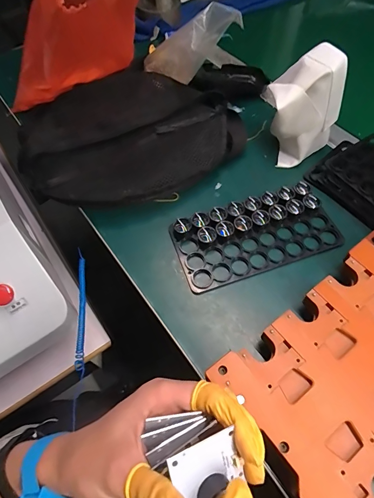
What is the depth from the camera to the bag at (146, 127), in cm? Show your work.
Edge pixels: (24, 177), (227, 104)
Physical size across the line of sight ≈ 31.5 cm
Size in pixels = sqrt((227 - 24)^2 + (177 - 104)^2) = 216 px
Focal length ≈ 330 px
Distance from the camera = focal length * physical size / size in pixels = 330 * 31.5 / 216 = 48.1 cm
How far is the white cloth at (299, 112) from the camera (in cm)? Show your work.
Edge pixels: (328, 42), (276, 167)
Physical size across the line of sight ≈ 17.9 cm
Size in pixels = sqrt((328 - 276)^2 + (167 - 42)^2) = 135 px
Distance from the camera = focal length * physical size / size in pixels = 330 * 17.9 / 135 = 43.8 cm
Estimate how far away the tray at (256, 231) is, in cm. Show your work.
Edge pixels: (179, 260), (323, 210)
Physical size across the line of sight ≈ 18.7 cm
Size in pixels = sqrt((323 - 179)^2 + (260 - 210)^2) = 152 px
Distance from the camera = focal length * physical size / size in pixels = 330 * 18.7 / 152 = 40.6 cm
